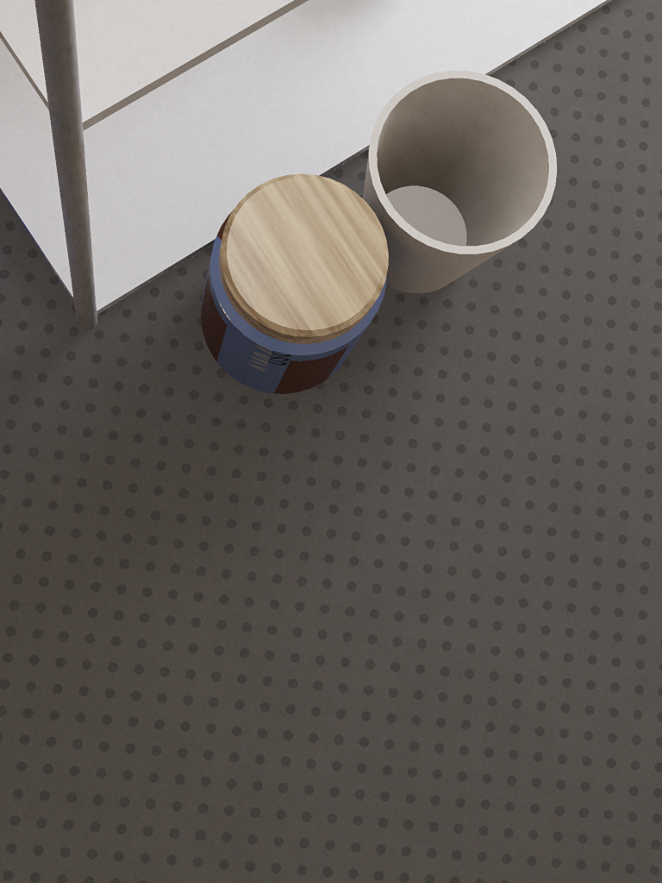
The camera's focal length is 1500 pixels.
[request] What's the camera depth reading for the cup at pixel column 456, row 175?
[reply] 0.632 m.
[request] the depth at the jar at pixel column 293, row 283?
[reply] 0.536 m.
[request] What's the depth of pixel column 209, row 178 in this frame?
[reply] 0.635 m.
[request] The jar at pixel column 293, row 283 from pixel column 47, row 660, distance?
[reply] 0.187 m.
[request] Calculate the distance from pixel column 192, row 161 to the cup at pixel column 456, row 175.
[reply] 0.112 m.
